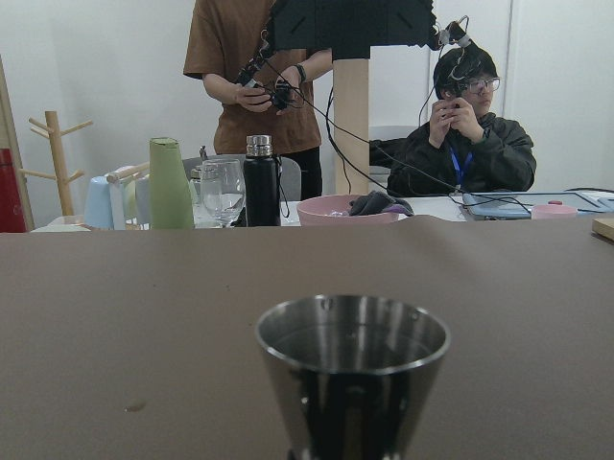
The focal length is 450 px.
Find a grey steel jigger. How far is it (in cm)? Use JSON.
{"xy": [331, 385], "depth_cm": 17.3}
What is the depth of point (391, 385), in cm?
17.2
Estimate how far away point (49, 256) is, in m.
0.57
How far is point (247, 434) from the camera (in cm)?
25.0
